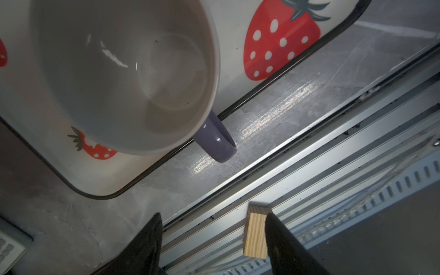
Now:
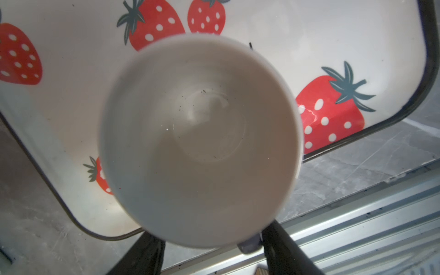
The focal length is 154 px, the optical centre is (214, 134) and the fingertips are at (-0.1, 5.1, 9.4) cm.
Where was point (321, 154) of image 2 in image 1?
[281, 76]
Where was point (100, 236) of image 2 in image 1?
[99, 197]
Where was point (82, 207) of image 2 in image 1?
[77, 175]
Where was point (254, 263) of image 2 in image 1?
[245, 202]
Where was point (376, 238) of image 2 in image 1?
[357, 156]
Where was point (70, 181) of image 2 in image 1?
[60, 152]
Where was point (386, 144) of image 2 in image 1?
[351, 55]
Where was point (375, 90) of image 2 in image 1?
out of view
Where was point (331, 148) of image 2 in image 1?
[291, 67]
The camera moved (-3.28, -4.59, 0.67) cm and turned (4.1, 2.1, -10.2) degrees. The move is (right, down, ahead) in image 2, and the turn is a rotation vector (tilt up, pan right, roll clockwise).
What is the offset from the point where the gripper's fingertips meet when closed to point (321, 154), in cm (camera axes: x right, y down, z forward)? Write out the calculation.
Same point in image 1: (281, 76)
Lens distortion: small, but non-square pixels can throw off triangulation
Depth ≈ 13.9 cm
Right of the camera = (x - centre x) · depth / focal length = (321 - 214) · 13.9 / 154 = 9.7 cm
Down from the camera = (y - centre y) · depth / focal length = (154 - 134) · 13.9 / 154 = 1.8 cm
From the fingertips = (right, down, depth) - fingertips = (9.7, 1.8, 13.9) - (-0.1, 5.1, 9.4) = (9.8, -3.3, 4.5) cm
Between the fingers? no
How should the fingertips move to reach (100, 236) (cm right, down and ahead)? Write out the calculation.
Same point in image 1: (99, 197)
Lens distortion: small
Without the rotation = (99, 197) rotated by (-4.1, -2.1, 10.2) degrees = (75, 189)
Parallax in y = 189 - 236 = -47 px
Pixels from centre = 189 - 134 = 55 px
Depth = (focal length · move down - pixels from centre · move ahead) / parallax = (154 · (-4.59) - 55 · 0.67) / (-47) = (-706.86 - 36.85) / (-47) = -743.71 / (-47) = 15.8 cm
Right of the camera ≈ -11.7 cm
Down from the camera ≈ 9.8 cm
From the fingertips = (right, down, depth) - fingertips = (-11.7, 9.8, 15.8) - (-0.1, 5.1, 9.4) = (-11.6, 4.7, 6.4) cm
Between the fingers? no
